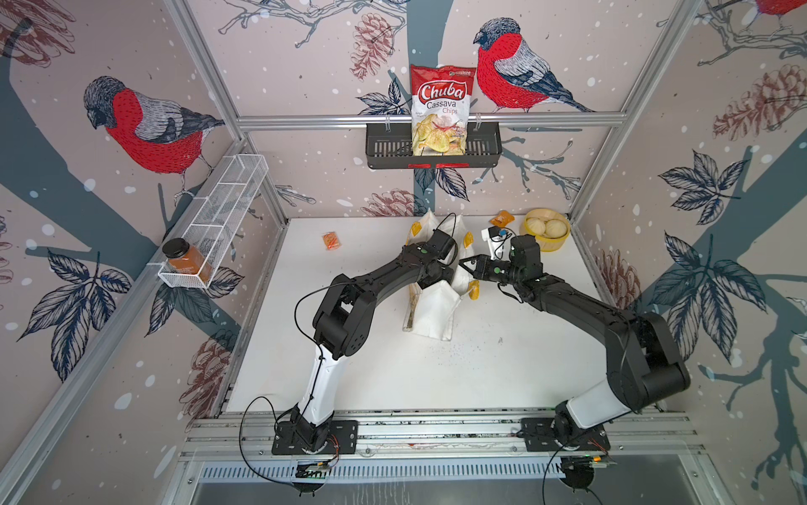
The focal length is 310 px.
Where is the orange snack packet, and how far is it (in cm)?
(331, 241), 113.7 cm
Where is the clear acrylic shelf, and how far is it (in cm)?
(235, 179), 91.0 cm
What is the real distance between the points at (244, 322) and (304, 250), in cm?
30.5
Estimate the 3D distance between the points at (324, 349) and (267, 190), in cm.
78.2
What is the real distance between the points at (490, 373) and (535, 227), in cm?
54.7
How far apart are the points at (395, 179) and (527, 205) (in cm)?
54.7
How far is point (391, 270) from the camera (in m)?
0.637
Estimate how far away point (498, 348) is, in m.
0.895
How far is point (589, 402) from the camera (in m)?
0.588
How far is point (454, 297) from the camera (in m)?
0.772
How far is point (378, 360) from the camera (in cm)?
87.4
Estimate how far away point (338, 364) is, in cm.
56.8
